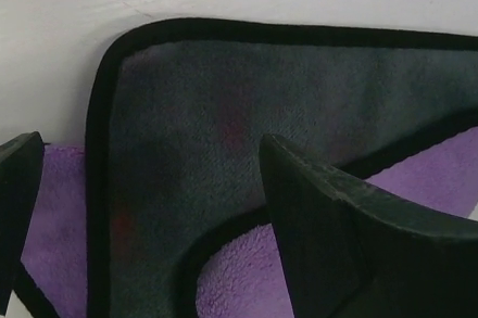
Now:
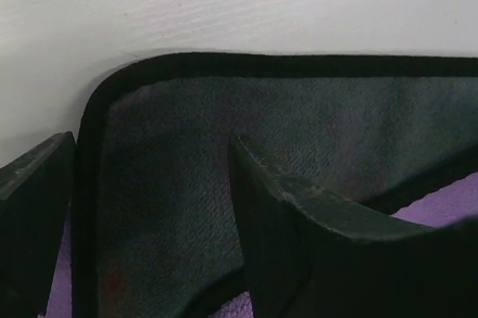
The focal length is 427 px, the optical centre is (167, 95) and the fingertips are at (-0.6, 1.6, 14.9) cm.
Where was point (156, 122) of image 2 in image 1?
[163, 80]
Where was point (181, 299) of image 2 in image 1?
[185, 241]
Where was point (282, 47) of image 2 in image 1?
[276, 15]
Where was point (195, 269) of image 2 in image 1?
[197, 213]
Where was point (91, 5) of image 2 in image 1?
out of view
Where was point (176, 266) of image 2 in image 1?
[180, 209]
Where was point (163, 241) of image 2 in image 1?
[169, 186]
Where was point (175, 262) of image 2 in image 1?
[179, 205]
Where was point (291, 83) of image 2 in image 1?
[282, 49]
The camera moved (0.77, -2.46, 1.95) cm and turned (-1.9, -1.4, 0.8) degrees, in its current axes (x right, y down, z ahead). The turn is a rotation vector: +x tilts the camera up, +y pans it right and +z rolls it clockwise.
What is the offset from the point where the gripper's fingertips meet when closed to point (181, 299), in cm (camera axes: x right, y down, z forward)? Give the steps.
In image 1: (185, 241)
Lens distortion: small
Corrected for the turn = (185, 241) rotated by (1.9, 1.4, -0.8) degrees = (197, 225)
Disparity in y = 225 - 299 = -74 px
Pixels from centre = 225 - 95 = 130 px
Depth = (focal length · move down - pixels from centre · move ahead) / disparity = (427 · (-2.46) - 130 · 1.95) / (-74) = (-1050.42 - 253.5) / (-74) = -1303.92 / (-74) = 17.6 cm
Right of the camera = (x - centre x) · depth / focal length = (181 - 167) · 17.6 / 427 = 0.6 cm
Down from the camera = (y - centre y) · depth / focal length = (299 - 95) · 17.6 / 427 = 8.4 cm
From the fingertips = (right, down, depth) - fingertips = (0.6, 8.4, 17.6) - (-0.6, 1.6, 14.9) = (1.2, 6.8, 2.7) cm
Between the fingers? no
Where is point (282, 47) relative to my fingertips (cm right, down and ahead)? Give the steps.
In image 1: (276, 15)
Lens distortion: small
Corrected for the turn = (276, 15) rotated by (1.9, 1.4, -0.8) degrees = (287, -2)
Disparity in y = -2 - 47 = -49 px
Pixels from centre = -2 - 95 = -97 px
Depth = (focal length · move down - pixels from centre · move ahead) / disparity = (427 · (-2.46) - (-97) · 1.95) / (-49) = (-1050.42 - (-189.15)) / (-49) = -861.27 / (-49) = 17.6 cm
Right of the camera = (x - centre x) · depth / focal length = (282 - 167) · 17.6 / 427 = 4.7 cm
Down from the camera = (y - centre y) · depth / focal length = (47 - 95) · 17.6 / 427 = -2.0 cm
From the fingertips = (right, down, depth) - fingertips = (4.7, -2.0, 17.6) - (-0.6, 1.6, 14.9) = (5.3, -3.6, 2.7) cm
Between the fingers? no
